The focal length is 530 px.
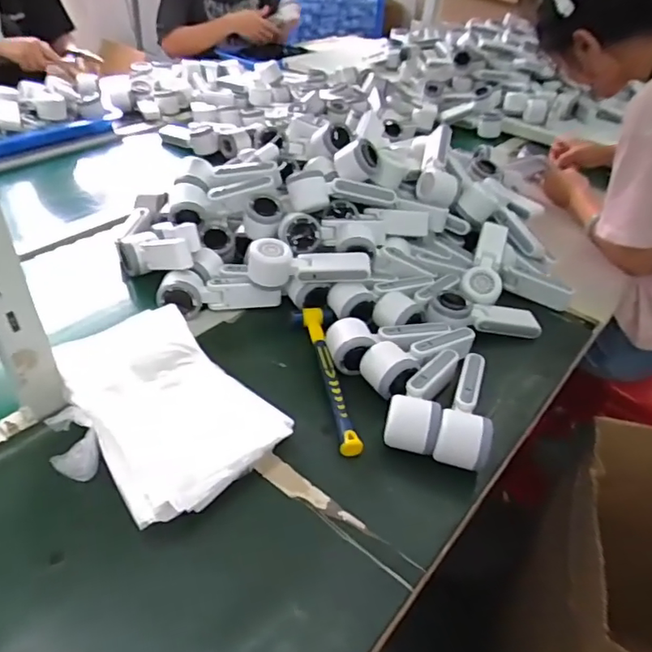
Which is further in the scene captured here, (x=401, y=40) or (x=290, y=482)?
(x=401, y=40)

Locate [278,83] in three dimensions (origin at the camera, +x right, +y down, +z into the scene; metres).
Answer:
(-0.130, -0.667, 1.463)

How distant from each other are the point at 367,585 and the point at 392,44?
69.60 inches

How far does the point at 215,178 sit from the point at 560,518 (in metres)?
0.725

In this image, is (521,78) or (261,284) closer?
(261,284)

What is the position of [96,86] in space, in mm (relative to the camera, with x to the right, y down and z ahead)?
(-620, -646, 1436)

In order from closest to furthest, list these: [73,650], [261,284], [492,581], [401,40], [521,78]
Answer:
[73,650]
[261,284]
[492,581]
[521,78]
[401,40]

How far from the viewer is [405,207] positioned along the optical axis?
2.780ft

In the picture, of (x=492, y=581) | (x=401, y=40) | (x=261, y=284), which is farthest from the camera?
(x=401, y=40)

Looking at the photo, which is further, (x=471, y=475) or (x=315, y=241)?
(x=315, y=241)

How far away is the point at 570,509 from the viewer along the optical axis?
2.510ft

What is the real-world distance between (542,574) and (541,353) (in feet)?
1.018

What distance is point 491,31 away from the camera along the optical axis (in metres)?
1.596

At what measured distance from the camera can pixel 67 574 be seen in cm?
45.8

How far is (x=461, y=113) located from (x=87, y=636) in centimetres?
136.4

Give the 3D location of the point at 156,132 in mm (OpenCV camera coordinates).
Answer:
(-399, -457, 1257)

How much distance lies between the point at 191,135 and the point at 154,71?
486mm

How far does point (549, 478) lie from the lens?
2.823ft

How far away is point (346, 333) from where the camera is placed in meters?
0.678

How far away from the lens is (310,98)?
4.423 ft

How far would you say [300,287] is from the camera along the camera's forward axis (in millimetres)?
745

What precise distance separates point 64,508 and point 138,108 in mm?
1135

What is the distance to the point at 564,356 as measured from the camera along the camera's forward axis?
2.436 feet
